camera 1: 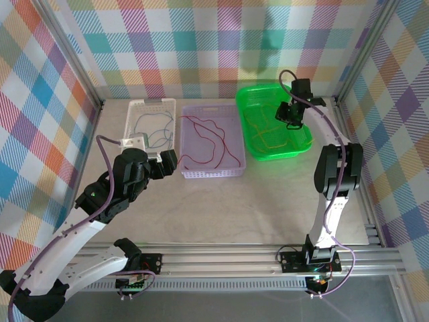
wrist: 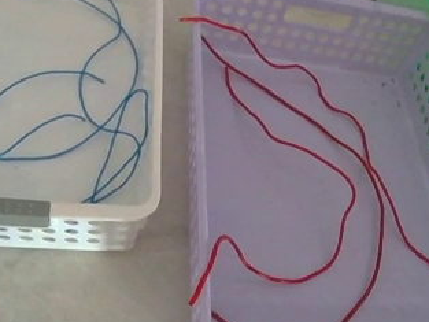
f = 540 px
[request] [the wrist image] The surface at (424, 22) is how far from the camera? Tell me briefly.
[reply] Its depth is about 52.0 centimetres.
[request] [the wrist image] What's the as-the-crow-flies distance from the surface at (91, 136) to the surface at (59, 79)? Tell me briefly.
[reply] Estimated: 7.0 centimetres.
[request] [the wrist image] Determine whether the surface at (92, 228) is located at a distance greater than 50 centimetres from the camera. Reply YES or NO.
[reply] NO
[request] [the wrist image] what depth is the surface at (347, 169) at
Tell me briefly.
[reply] That's 49.3 centimetres.
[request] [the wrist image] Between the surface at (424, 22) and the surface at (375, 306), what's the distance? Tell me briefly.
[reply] That's roughly 28.2 centimetres.
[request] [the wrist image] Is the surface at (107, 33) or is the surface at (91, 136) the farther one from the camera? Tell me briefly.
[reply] It would be the surface at (107, 33).
